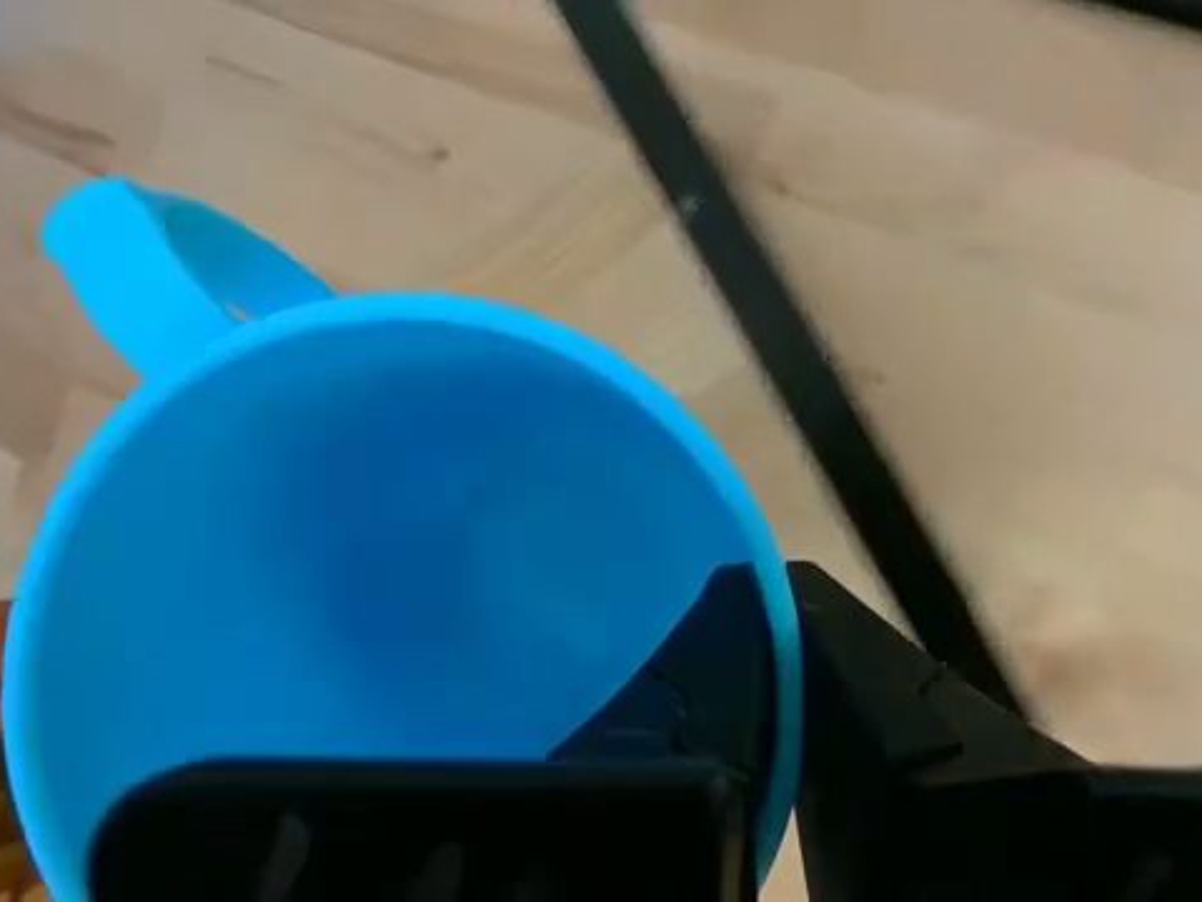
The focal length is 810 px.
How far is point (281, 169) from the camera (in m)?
0.352
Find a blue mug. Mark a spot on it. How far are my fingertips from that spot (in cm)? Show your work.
Where the fingertips would meet: at (768, 601), depth ~ 11.0 cm
Blue mug: at (399, 514), depth ~ 13.1 cm
Forward = object depth - fingertip depth = 13.1 - 11.0 = 2.1 cm
Right of the fingertips ~ -5.8 cm
Down from the fingertips ~ -1.0 cm
Distance = sqrt(forward**2 + right**2 + down**2) = sqrt(2.1**2 + (-5.8)**2 + (-1.0)**2) = 6.2 cm
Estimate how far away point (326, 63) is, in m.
0.345
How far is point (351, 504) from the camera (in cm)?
12.5
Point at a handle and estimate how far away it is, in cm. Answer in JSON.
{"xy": [161, 301], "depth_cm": 9.8}
